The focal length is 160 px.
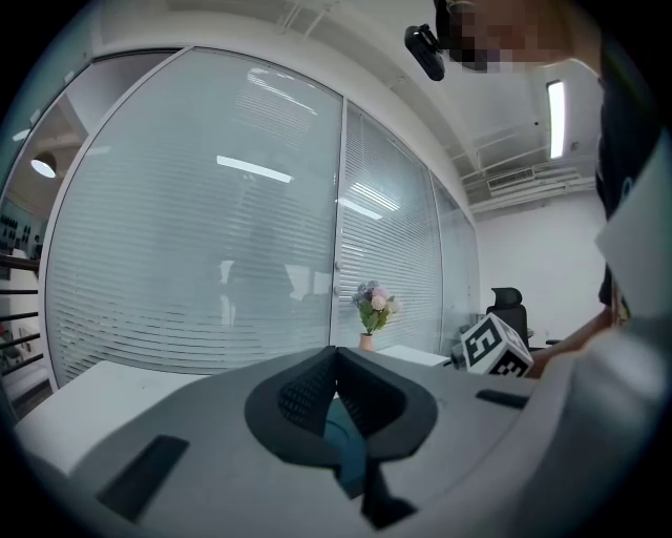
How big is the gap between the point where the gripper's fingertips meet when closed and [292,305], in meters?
0.450

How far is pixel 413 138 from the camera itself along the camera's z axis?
4.338 feet

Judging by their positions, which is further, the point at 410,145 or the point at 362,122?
the point at 410,145

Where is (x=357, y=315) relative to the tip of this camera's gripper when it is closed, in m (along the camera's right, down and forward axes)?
(0.086, 0.154, 0.561)

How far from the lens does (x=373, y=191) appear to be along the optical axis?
2.668ft

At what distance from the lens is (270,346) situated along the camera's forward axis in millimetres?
473

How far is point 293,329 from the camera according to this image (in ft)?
1.703

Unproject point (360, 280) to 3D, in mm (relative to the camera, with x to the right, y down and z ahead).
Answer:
(111, 52, 700)

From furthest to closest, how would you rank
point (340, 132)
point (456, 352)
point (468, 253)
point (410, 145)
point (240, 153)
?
1. point (468, 253)
2. point (410, 145)
3. point (340, 132)
4. point (240, 153)
5. point (456, 352)

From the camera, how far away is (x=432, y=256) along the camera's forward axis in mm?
1146

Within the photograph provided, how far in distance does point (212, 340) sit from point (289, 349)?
0.250 meters

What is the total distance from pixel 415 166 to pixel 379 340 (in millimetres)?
1461

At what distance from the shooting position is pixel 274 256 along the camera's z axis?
0.506m

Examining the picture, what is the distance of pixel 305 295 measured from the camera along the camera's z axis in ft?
1.813

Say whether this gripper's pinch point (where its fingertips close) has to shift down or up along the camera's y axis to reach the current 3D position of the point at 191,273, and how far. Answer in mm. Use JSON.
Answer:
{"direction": "up", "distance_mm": 38}

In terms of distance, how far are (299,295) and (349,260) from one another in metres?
0.258

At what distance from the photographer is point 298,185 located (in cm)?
56.8

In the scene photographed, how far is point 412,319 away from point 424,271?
36.6cm

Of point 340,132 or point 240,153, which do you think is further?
point 340,132

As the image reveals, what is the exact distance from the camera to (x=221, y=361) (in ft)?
1.259

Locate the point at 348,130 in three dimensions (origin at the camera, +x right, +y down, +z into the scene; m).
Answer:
(0.073, -0.822, 0.770)

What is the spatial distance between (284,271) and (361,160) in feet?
2.486

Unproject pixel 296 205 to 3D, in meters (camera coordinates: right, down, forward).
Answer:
(-0.146, -0.235, 0.559)

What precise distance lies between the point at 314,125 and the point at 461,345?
985 mm

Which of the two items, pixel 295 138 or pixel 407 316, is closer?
pixel 295 138

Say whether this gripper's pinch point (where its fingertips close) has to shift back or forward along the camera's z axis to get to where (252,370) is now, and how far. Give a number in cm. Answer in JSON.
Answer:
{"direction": "back", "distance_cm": 3.8}

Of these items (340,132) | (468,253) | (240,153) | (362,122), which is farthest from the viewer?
(468,253)
